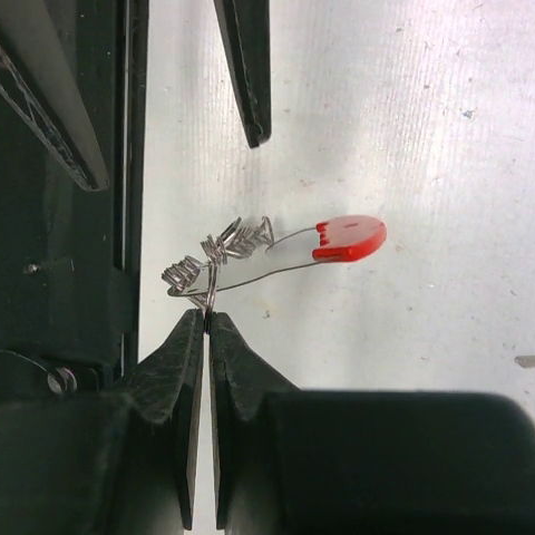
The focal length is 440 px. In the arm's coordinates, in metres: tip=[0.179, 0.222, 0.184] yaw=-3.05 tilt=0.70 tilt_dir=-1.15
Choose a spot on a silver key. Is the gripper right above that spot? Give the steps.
Silver key: pixel (531, 361)
Going straight down, the gripper lands at: (277, 240)
Offset right in the picture ~ 0.174 m
Offset up in the picture ~ -0.074 m
Picture right, in the arm's axes = (cos(yaw), sin(yaw)) = (cos(-3.05), sin(-3.05)) = (-0.996, -0.091)
Picture up, in the arm's axes = (-sin(yaw), cos(yaw)) = (0.091, -0.996)
Move = offset right * picture right + offset up * picture up = 0.174 * (-0.996, -0.091) + (-0.074) * (0.091, -0.996) = (-0.180, 0.058) m
New position = tip + move = (0.179, 0.222) + (-0.180, 0.058) = (-0.001, 0.280) m
Distance to move = sqrt((-0.180)**2 + 0.058**2) = 0.189 m
Lined up (within 0.02 m)? 0.189 >= 0.02, so no
